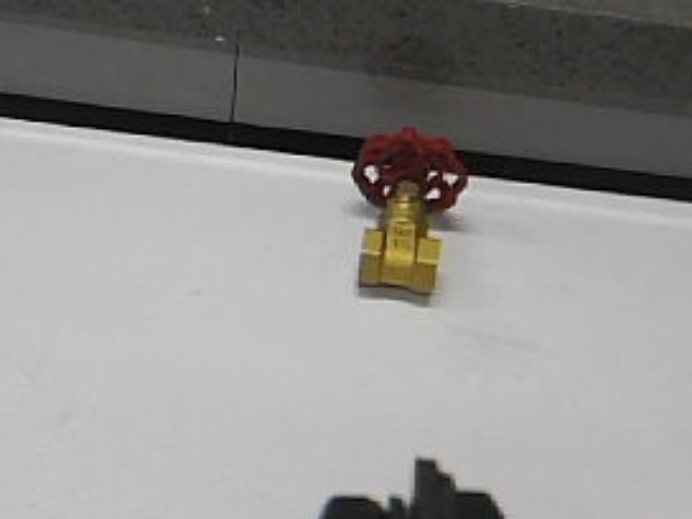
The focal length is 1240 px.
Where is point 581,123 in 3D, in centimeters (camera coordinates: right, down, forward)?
(11.4, -6.6, 60.3)

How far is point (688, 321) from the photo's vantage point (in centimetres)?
54.2

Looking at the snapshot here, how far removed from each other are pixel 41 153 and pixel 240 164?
0.092m

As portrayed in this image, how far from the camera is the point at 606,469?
0.466 meters

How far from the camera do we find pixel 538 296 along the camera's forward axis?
546 mm

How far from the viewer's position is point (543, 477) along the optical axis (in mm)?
459

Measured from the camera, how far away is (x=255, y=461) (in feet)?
1.480

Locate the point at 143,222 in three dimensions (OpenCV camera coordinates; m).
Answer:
(-0.090, -0.016, 0.560)

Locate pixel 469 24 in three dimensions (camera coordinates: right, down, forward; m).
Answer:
(0.057, -0.108, 0.574)

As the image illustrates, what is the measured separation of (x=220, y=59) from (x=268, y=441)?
0.214 meters

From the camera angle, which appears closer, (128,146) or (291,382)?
(291,382)

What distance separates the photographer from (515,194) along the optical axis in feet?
1.997

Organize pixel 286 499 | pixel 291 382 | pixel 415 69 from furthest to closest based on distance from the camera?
pixel 415 69, pixel 291 382, pixel 286 499

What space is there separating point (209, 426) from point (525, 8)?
24.2 centimetres

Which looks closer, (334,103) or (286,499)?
(286,499)

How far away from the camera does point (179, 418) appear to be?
46.5cm

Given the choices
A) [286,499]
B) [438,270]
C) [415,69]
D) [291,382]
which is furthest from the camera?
[415,69]

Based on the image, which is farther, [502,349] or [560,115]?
[560,115]

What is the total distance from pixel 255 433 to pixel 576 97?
0.791 feet

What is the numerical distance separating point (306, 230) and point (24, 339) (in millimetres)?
139

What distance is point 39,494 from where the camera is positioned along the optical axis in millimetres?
429

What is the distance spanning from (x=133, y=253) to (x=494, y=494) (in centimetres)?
19.4

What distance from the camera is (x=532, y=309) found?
1.770 feet
